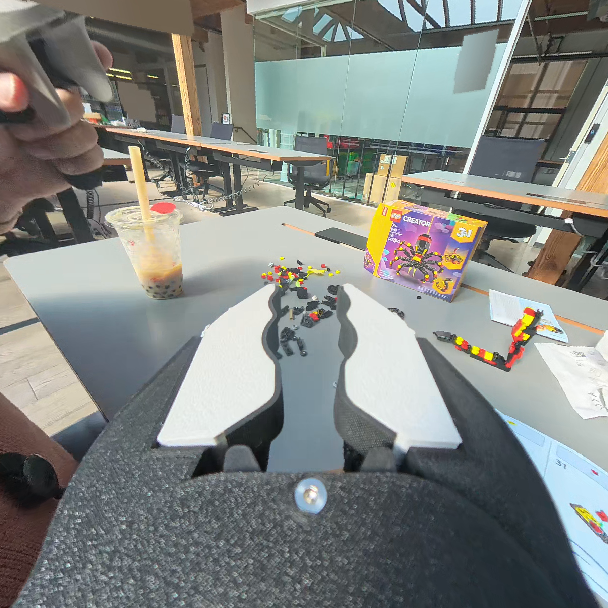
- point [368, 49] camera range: 357 cm
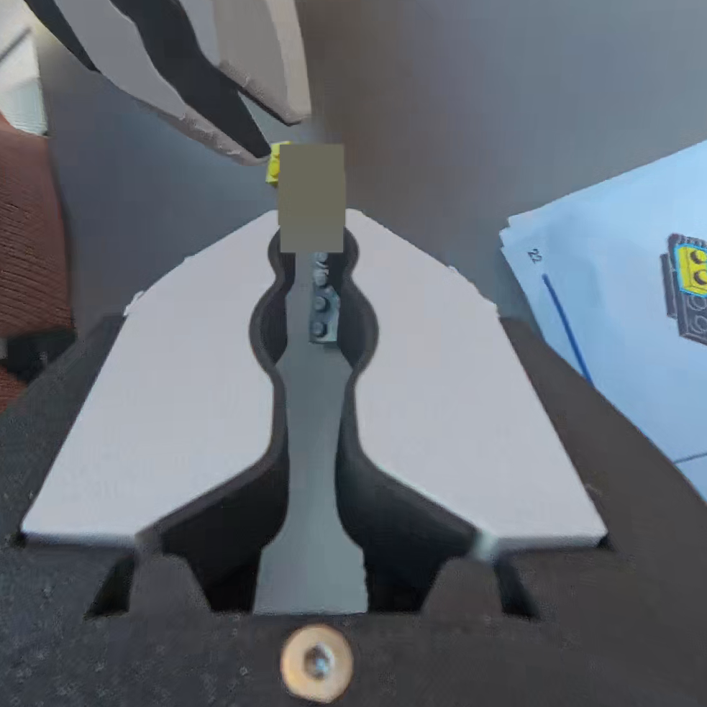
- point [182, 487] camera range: 7 cm
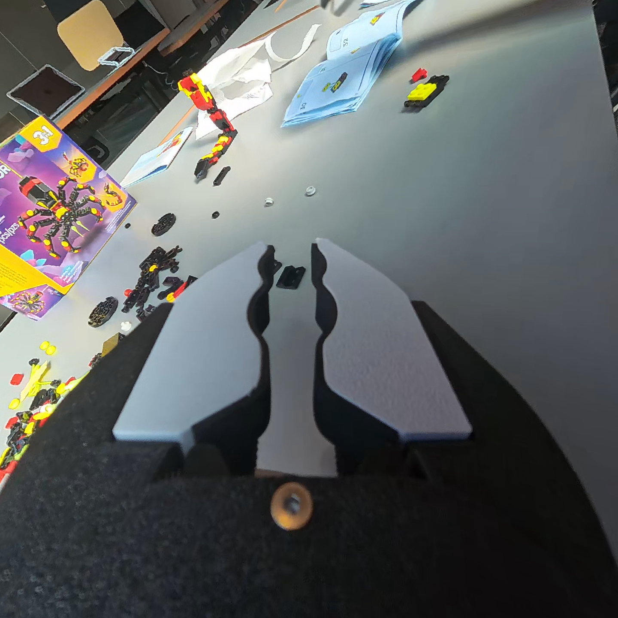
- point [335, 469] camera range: 15 cm
